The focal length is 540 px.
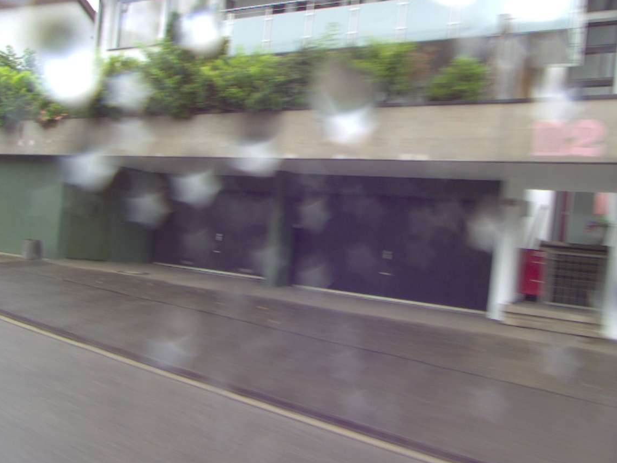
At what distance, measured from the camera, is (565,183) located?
943 centimetres

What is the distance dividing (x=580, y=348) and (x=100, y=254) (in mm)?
11767

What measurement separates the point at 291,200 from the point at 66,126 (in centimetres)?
570

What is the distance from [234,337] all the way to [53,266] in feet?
26.5

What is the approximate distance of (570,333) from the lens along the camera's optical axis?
8414 mm

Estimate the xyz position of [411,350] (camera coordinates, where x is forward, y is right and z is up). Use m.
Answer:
(6.83, 1.34, -1.48)

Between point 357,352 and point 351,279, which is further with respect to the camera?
point 351,279

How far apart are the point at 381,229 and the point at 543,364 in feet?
17.9

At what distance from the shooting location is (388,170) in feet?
33.6

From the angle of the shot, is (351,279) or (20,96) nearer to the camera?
(351,279)

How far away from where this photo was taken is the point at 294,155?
32.2 ft

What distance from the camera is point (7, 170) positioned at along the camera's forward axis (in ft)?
49.3

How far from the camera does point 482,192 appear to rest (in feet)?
33.5

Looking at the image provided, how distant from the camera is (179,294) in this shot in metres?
10.0

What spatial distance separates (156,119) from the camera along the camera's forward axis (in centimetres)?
1168

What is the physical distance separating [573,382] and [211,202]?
1064cm

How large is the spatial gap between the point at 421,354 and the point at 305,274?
5967 millimetres

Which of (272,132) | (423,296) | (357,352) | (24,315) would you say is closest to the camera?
(357,352)

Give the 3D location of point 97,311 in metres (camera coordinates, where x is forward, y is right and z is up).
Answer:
(8.04, -3.11, -1.13)

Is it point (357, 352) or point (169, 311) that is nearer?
point (357, 352)

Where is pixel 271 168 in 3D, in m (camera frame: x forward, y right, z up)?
(11.66, -0.78, 1.29)

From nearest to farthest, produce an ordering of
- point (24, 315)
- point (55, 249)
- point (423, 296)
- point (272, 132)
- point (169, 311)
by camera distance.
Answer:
point (24, 315)
point (169, 311)
point (272, 132)
point (423, 296)
point (55, 249)

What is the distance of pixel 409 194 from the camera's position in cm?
1095
